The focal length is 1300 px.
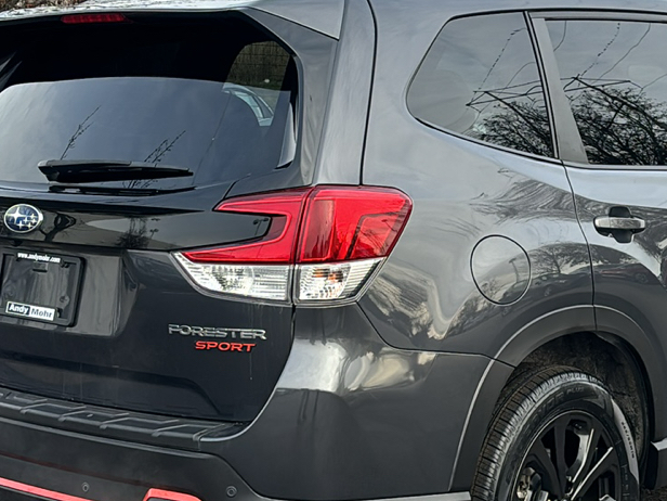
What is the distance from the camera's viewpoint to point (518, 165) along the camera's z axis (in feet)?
11.1

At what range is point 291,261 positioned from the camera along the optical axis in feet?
9.74

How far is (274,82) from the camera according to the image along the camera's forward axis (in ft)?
10.5

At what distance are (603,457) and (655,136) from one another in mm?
995

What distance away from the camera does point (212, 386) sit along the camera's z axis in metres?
3.08

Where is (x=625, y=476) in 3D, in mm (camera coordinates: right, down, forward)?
(825, 640, 3639)

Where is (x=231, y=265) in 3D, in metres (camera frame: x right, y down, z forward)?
(-0.23, 0.03, 3.02)

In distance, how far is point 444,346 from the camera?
3091 millimetres

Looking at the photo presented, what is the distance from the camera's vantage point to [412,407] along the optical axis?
3.07 meters

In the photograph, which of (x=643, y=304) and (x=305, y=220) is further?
(x=643, y=304)

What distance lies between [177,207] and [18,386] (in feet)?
2.34

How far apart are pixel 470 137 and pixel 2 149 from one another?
4.26ft

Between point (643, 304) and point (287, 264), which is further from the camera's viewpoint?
point (643, 304)

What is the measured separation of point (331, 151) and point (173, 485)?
85cm

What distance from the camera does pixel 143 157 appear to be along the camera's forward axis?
3291 millimetres

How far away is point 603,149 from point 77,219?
1.47m

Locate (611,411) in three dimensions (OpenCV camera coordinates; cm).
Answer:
(77, 45, 355)

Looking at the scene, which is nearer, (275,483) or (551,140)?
(275,483)

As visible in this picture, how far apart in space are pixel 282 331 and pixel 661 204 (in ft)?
4.37

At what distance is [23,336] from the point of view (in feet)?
11.3

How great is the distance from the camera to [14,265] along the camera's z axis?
3.47 m
